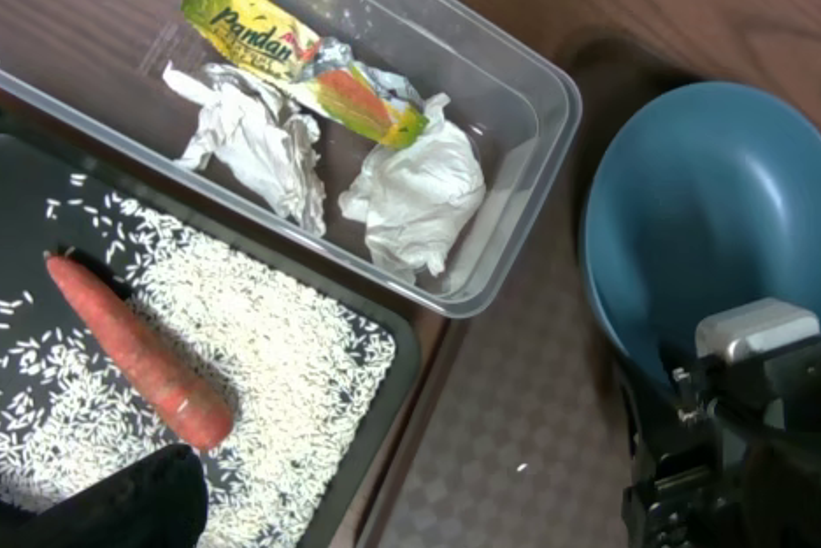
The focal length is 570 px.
How long do you think the carrot at (174, 390) is in cm? Reply in plain English. Answer: close to 13 cm
Give me the depth of the carrot at (174, 390). [cm] Reply in plain English. Answer: Close to 29 cm.
